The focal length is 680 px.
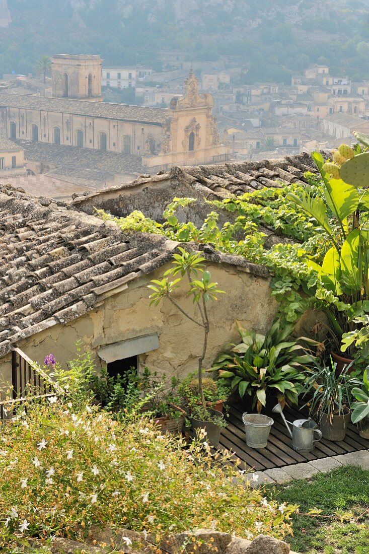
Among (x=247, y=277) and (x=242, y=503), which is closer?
(x=242, y=503)

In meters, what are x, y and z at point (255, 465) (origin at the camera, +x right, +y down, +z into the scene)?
(0.60, 1.60, 5.77)

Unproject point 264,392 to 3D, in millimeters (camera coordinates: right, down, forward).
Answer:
(733, 1064, 6258)

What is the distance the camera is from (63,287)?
592 centimetres

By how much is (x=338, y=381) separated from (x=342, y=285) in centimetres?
100

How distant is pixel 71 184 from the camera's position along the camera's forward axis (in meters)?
75.8

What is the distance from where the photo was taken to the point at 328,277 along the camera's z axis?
267 inches

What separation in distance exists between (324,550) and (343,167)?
10.2 feet

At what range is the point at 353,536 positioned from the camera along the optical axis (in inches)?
185

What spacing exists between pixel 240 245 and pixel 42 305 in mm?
2109

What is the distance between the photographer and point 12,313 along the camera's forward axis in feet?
18.7

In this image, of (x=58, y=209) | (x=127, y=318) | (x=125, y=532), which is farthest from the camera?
(x=58, y=209)

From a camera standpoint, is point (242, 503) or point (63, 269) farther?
point (63, 269)

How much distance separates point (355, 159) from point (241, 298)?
5.58 feet

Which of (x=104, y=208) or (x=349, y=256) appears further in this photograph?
(x=104, y=208)

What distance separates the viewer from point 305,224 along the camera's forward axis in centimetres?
775

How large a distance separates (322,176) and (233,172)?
2.85 meters

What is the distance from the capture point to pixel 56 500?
117 inches

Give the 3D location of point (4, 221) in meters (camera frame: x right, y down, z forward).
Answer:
(-2.18, -0.68, 8.25)

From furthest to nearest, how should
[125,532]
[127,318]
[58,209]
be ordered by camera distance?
[58,209] → [127,318] → [125,532]

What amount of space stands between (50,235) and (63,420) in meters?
4.12

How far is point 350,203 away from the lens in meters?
6.70

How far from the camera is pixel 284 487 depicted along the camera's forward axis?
541 centimetres
